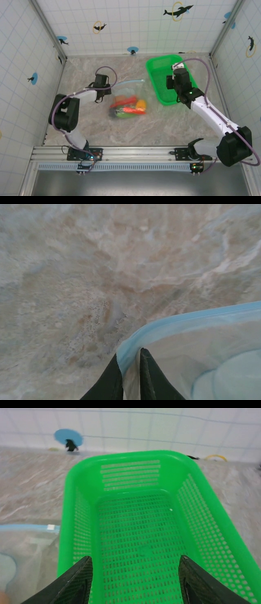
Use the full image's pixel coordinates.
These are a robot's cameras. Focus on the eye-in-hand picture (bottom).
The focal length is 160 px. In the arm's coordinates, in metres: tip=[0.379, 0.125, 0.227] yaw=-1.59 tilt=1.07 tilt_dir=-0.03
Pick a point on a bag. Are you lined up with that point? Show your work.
Bag: at (29, 550)
Spot straight below the gripper: (133, 599)
Error right in the image: about -0.209 m
Error up in the image: about 0.082 m
Image right, in the arm's axes = (cos(yaw), sin(yaw)) = (cos(-1.59), sin(-1.59)) = (-0.019, -1.000)
Image up, in the arm's axes = (-sin(yaw), cos(yaw)) = (1.000, -0.019)
Move = error right * image right + error up * image up = -0.209 * (-0.019, -1.000) + 0.082 * (1.000, -0.019) = (0.086, 0.207) m
Target = tip + move = (0.379, 0.125) + (0.086, 0.207) = (0.465, 0.332) m
Distance to move = sqrt(0.086^2 + 0.207^2) = 0.224 m
Lined up (within 0.02 m)? 0.224 >= 0.02, so no
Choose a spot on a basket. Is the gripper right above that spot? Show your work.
Basket: at (134, 469)
Spot straight below the gripper: (133, 599)
Error right in the image: about 0.002 m
Error up in the image: about 0.250 m
Image right, in the arm's axes = (cos(yaw), sin(yaw)) = (cos(-1.59), sin(-1.59)) = (-0.019, -1.000)
Image up, in the arm's axes = (-sin(yaw), cos(yaw)) = (1.000, -0.019)
Move = error right * image right + error up * image up = 0.002 * (-0.019, -1.000) + 0.250 * (1.000, -0.019) = (0.250, -0.007) m
Target = tip + move = (0.379, 0.125) + (0.250, -0.007) = (0.629, 0.118) m
Distance to move = sqrt(0.250^2 + (-0.007)^2) = 0.250 m
Lined up (within 0.02 m)? 0.250 >= 0.02, so no
